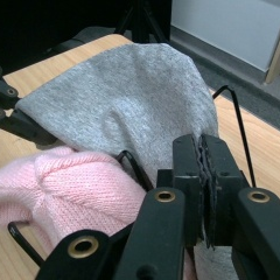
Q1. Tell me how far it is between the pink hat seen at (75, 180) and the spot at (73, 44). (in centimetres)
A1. 158 centimetres.

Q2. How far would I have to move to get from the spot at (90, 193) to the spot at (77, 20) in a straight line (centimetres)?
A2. 158 centimetres.

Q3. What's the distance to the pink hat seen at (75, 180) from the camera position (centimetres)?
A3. 12 centimetres.

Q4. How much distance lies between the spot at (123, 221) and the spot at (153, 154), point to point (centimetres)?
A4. 4 centimetres.

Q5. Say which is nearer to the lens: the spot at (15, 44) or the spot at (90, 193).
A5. The spot at (90, 193).

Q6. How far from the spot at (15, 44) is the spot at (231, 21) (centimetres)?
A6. 113 centimetres.

